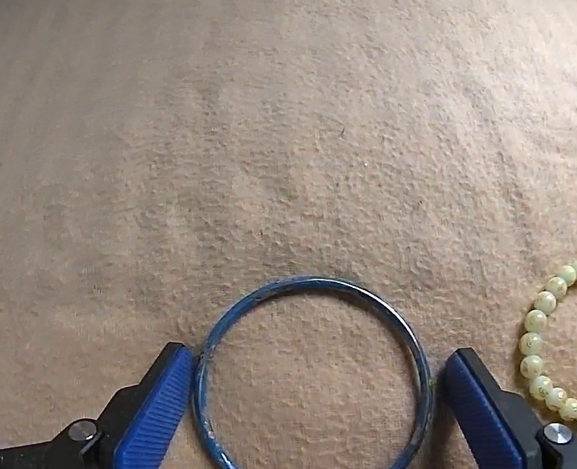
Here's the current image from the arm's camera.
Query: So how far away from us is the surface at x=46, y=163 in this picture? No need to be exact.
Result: 14 cm
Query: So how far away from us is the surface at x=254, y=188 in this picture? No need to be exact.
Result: 13 cm
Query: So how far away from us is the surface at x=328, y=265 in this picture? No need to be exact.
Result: 12 cm
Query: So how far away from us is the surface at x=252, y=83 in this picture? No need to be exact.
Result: 15 cm
